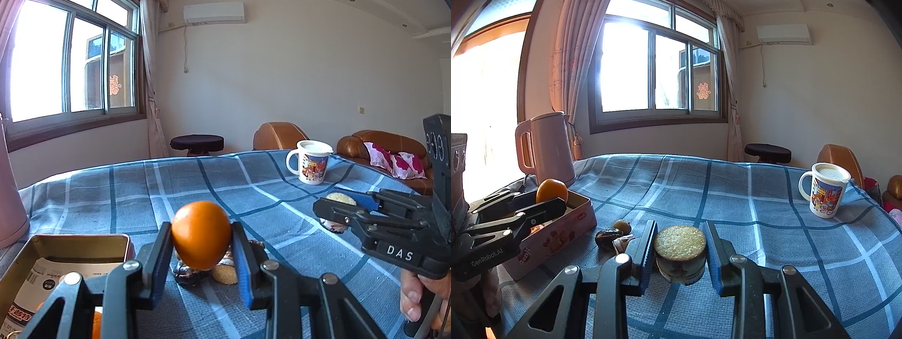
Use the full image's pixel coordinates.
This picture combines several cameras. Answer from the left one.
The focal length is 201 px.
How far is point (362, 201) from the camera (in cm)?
14.9
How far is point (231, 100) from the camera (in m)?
2.37
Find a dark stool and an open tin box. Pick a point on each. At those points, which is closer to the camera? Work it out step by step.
Dark stool: at (197, 142), depth ≈ 207.6 cm
Open tin box: at (76, 239), depth ≈ 20.3 cm
Compare the depths: 20.3 < 207.6
Answer: open tin box
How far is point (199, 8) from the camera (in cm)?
189.9
